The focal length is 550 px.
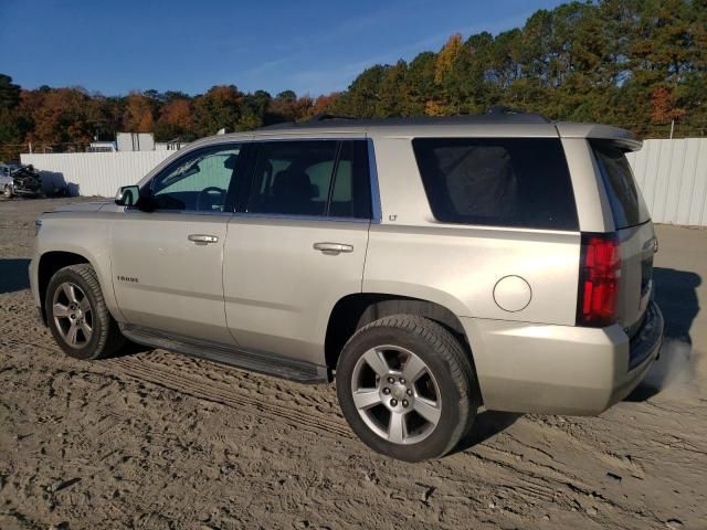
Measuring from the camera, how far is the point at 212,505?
108 inches

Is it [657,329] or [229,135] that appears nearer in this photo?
[657,329]

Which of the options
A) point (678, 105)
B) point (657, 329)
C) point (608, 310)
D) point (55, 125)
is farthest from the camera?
point (55, 125)

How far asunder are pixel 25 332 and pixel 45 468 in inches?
113

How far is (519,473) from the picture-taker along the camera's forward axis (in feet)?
10.00

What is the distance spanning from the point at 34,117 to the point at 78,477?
74983 millimetres

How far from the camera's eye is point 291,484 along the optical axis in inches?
116

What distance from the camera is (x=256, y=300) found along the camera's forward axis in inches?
139

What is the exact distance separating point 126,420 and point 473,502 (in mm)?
2269

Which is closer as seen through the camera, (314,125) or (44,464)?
(44,464)

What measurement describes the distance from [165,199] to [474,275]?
100 inches

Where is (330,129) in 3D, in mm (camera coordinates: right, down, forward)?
(-146, -871, 3539)

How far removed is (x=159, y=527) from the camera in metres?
2.59

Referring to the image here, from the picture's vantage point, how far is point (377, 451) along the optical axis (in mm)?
3209

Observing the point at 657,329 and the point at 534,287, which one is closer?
the point at 534,287

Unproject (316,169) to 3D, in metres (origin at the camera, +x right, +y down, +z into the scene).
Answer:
(-0.24, -0.62, 3.56)

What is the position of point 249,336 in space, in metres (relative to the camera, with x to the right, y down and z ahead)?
(-0.70, 0.48, 3.69)

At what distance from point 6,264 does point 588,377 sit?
30.7ft

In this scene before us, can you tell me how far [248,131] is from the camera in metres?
3.96

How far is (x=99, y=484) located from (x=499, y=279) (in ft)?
7.72

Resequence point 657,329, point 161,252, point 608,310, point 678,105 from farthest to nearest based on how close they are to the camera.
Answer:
point 678,105 → point 161,252 → point 657,329 → point 608,310

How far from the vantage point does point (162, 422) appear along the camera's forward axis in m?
3.59

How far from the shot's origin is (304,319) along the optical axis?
3393 millimetres
